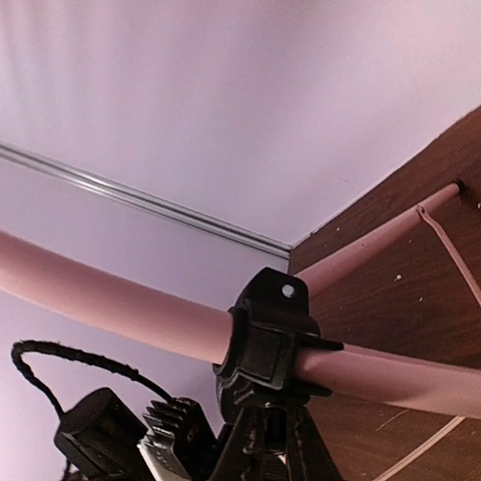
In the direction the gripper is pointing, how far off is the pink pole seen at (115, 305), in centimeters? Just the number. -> 1.6
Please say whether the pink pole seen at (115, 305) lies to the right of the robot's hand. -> no
